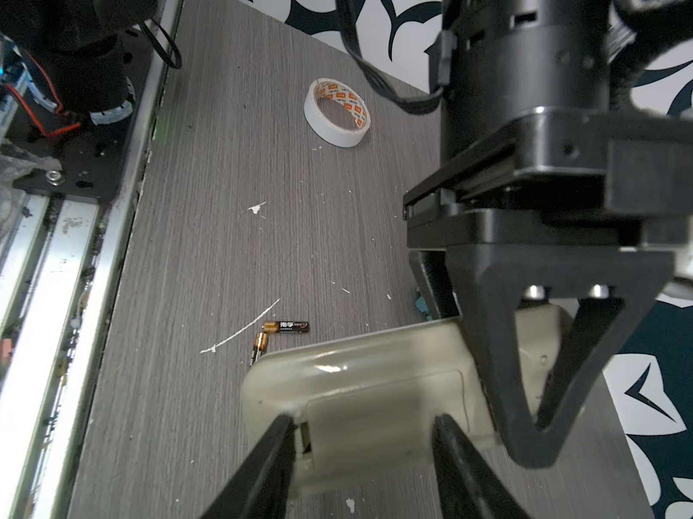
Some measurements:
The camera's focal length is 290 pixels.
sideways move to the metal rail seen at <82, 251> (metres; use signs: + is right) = -0.221
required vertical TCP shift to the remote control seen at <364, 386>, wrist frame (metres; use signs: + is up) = +0.007
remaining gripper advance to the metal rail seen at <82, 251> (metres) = 0.150
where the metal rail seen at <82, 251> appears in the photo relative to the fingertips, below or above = above
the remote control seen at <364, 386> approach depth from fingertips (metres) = 0.009
